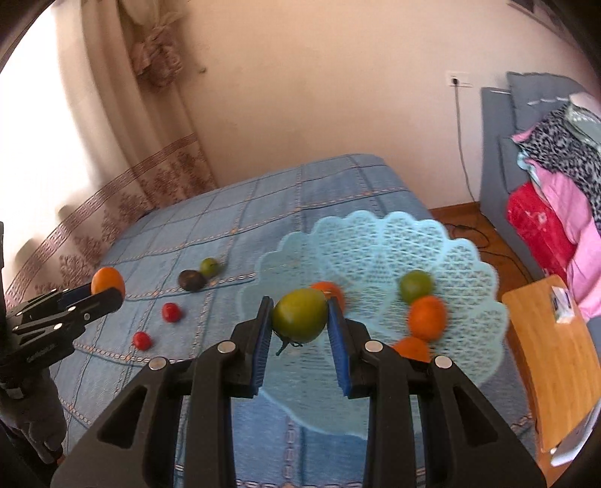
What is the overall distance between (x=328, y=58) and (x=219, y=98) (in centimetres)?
61.4

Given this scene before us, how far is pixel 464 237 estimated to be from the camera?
3.826 ft

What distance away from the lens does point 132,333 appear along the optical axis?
276 mm

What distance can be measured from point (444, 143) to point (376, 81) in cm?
54.4

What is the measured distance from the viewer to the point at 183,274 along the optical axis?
317mm

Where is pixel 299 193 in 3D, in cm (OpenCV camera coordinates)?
(0.3, -10.5, 45.6)

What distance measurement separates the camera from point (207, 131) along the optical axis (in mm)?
1135

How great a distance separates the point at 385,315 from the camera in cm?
19.8

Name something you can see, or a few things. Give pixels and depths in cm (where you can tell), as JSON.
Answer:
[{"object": "blue mesh basket", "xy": [462, 262]}, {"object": "wooden table", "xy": [552, 356]}, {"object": "green fruit", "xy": [299, 314], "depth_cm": 10.6}]

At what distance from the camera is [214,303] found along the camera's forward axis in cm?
28.9

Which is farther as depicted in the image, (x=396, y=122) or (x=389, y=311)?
(x=396, y=122)

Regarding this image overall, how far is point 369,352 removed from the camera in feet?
0.246

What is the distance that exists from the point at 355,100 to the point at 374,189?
90.8 centimetres

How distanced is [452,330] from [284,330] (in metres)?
0.149

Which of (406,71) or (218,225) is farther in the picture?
(406,71)

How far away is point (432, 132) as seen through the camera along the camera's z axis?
1.038m

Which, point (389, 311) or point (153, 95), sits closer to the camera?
point (389, 311)

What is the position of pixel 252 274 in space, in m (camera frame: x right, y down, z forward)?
(-0.061, 0.040, 0.311)
